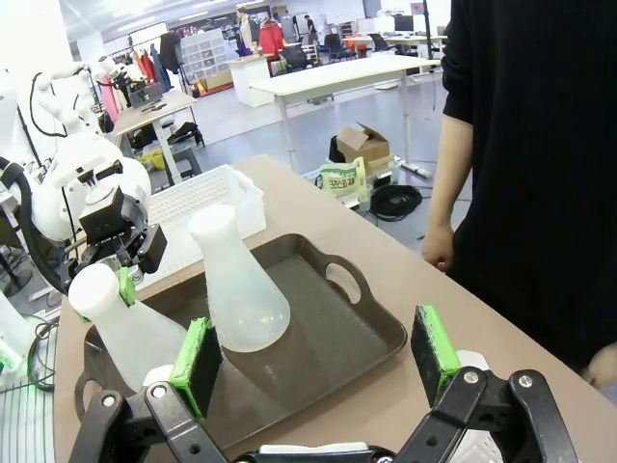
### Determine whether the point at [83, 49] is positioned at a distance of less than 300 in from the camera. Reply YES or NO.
YES

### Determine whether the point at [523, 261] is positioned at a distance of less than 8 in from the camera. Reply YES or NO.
NO

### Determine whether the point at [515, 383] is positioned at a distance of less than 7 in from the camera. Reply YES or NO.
YES

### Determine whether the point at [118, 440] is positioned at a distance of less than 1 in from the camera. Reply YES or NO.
NO

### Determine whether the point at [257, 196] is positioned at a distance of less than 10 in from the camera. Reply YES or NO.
NO

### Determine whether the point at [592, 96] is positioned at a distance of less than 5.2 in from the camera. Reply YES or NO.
NO

